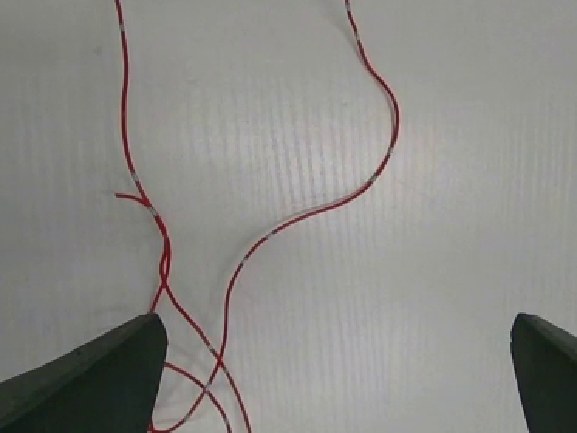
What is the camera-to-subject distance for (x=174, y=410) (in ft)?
0.819

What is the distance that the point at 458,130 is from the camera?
266 millimetres

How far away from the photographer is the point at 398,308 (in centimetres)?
26.8

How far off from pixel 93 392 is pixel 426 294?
7.41 inches

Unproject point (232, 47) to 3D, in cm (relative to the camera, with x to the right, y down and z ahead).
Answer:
(-2.1, -6.5, 24.0)

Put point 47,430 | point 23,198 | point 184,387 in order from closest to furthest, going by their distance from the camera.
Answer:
point 47,430
point 23,198
point 184,387

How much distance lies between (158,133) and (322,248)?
0.262ft

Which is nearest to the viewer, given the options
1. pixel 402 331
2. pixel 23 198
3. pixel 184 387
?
pixel 23 198

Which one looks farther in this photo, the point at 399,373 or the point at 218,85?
the point at 399,373

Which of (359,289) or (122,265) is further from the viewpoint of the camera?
(359,289)

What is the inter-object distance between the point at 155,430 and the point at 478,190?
17.4 centimetres

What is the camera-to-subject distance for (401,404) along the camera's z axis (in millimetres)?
274

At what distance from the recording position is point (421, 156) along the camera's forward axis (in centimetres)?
26.3

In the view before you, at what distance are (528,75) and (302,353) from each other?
0.527 ft

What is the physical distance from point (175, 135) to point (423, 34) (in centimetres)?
11.1

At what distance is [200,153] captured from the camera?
0.241 metres

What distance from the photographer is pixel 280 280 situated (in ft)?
0.834

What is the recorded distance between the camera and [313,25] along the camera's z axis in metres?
0.246

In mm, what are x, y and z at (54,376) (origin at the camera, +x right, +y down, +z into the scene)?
(-39, 27, 105)

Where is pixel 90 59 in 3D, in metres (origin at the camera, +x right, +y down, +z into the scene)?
(-0.071, -0.056, 0.229)

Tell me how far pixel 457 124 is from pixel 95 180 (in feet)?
0.497

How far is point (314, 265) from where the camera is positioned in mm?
257

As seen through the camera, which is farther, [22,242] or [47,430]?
[22,242]
